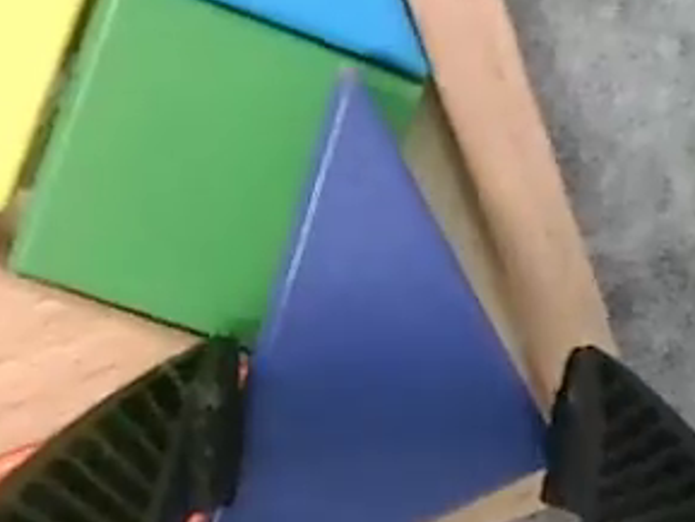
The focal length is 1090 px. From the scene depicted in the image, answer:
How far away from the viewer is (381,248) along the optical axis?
0.115m

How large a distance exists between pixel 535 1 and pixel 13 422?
0.081m

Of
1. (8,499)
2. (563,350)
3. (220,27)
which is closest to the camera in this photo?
(8,499)

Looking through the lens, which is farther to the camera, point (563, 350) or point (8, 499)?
point (563, 350)

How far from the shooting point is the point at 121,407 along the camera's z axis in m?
0.110

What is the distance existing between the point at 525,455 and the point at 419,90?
4.3 cm

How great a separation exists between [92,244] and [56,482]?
33mm

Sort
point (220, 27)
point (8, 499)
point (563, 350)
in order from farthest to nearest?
1. point (563, 350)
2. point (220, 27)
3. point (8, 499)

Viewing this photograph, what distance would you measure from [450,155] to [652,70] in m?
0.028

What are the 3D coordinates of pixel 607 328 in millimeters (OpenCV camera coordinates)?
(33, 8, 140)

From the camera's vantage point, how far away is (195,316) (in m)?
0.128

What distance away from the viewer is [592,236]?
0.472 feet

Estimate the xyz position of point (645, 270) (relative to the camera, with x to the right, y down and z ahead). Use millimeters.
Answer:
(39, 1, 147)

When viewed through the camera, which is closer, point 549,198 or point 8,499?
point 8,499

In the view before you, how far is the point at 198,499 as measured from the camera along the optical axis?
4.34 inches

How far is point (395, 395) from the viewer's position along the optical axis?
4.76 inches

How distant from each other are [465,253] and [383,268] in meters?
0.025

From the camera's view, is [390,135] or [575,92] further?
[575,92]

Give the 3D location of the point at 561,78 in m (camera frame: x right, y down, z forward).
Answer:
(0.027, -0.023, 0.135)

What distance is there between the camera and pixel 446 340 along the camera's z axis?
0.119 meters

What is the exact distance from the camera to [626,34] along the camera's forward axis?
134mm

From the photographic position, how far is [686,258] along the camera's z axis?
0.481 feet

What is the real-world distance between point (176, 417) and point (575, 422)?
0.040m
